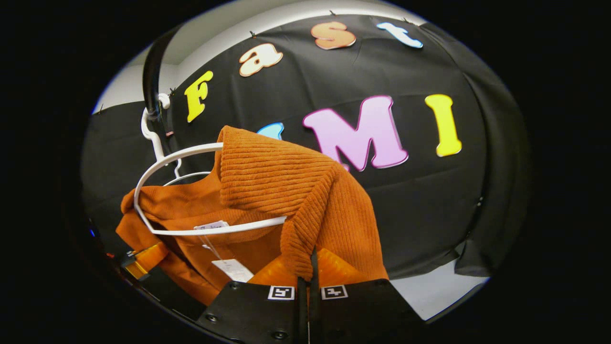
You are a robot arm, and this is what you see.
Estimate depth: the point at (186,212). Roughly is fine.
14 centimeters

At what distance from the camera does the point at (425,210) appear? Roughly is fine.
54 centimeters

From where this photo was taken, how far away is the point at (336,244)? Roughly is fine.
11 centimeters

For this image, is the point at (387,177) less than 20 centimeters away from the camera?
No

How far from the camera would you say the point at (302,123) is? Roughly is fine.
57 centimeters

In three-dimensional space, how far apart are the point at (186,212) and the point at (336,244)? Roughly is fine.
18 centimeters

